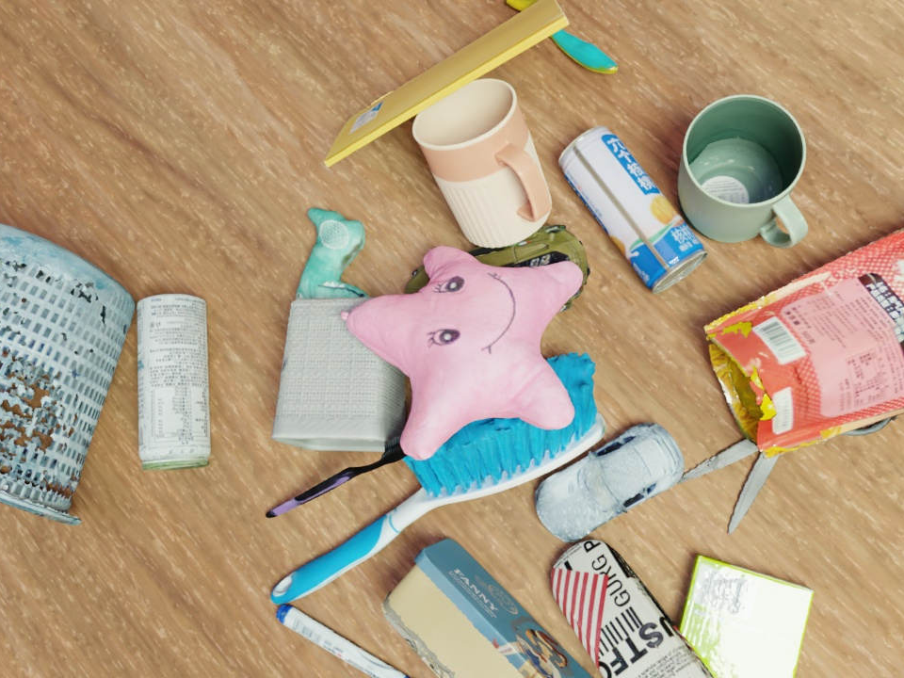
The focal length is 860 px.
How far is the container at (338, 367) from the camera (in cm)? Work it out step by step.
Edge pixels: (339, 298), (339, 451)
Physical size: about 12.4 cm
Size in the image = 451 - 298 = 153 px
Depth = focal length * physical size / size in the image = 860 * 12.4 / 153 = 69.7 cm
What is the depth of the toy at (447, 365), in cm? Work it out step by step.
Edge pixels: (341, 315), (555, 315)
Physical size: about 15.6 cm
Size in the image = 555 - 341 = 214 px
Depth = focal length * physical size / size in the image = 860 * 15.6 / 214 = 62.7 cm
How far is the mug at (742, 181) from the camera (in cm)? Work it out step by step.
Edge pixels: (740, 94), (740, 242)
Physical size: about 11.1 cm
Size in the image = 242 - 94 = 148 px
Depth = focal length * physical size / size in the image = 860 * 11.1 / 148 = 64.5 cm
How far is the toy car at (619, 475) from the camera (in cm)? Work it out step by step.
Edge pixels: (540, 520), (676, 442)
Physical size: about 12.1 cm
Size in the image = sqrt((676 - 540)^2 + (520 - 442)^2) = 157 px
Depth = focal length * physical size / size in the image = 860 * 12.1 / 157 = 66.3 cm
